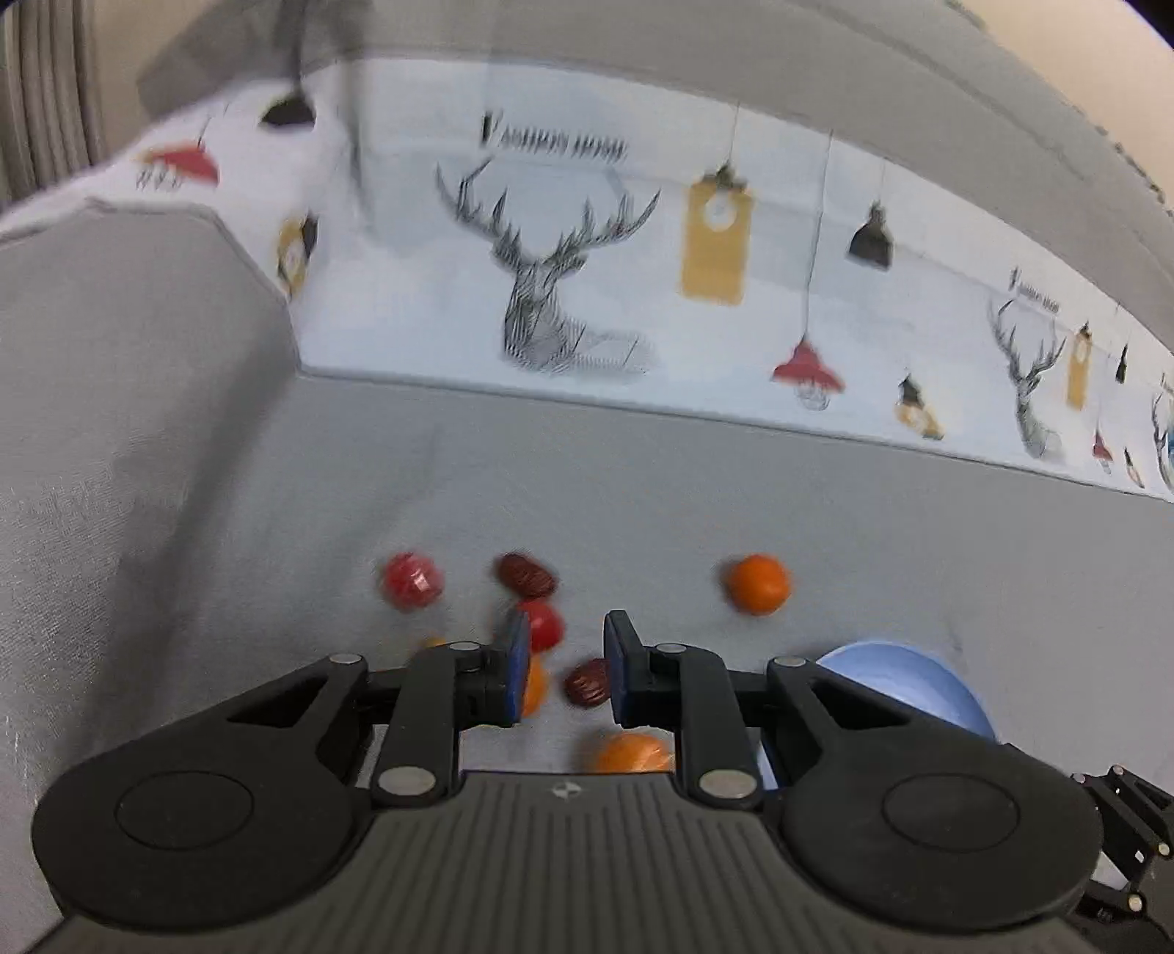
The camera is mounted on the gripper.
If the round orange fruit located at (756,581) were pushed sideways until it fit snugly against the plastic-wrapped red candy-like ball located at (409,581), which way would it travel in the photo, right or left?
left
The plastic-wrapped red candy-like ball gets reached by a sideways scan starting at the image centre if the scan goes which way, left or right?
left
